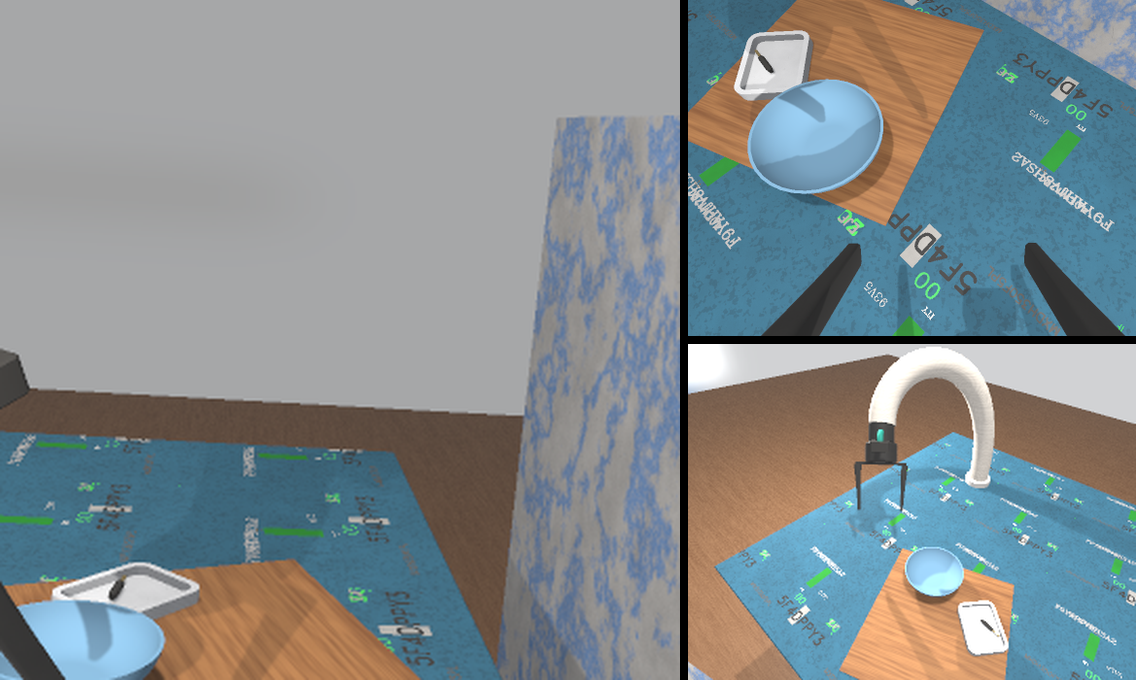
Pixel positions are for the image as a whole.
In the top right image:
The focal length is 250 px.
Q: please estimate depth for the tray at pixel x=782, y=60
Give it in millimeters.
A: 377 mm
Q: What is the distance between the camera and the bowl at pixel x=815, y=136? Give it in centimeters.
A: 31.6 cm
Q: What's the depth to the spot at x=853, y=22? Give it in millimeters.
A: 402 mm
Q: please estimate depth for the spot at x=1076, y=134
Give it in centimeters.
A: 28.4 cm
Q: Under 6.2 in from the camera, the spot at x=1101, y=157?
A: no
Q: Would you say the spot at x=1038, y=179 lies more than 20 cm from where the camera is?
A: yes
